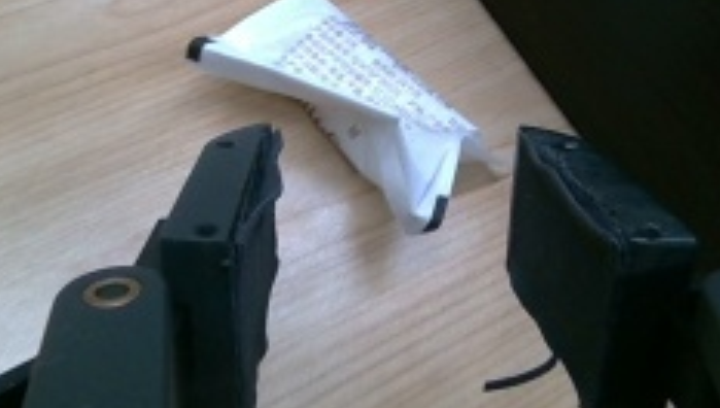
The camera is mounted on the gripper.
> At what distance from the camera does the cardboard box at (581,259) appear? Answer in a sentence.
No cardboard box in view, so I can't say.
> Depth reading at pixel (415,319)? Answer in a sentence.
Pixel (415,319) sits 137 millimetres from the camera.
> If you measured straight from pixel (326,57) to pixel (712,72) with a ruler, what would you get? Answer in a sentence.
Measured point to point, pixel (326,57) and pixel (712,72) are 75 millimetres apart.
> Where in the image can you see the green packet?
I can't see the green packet here.
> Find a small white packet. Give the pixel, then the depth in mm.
(356,97), 133 millimetres
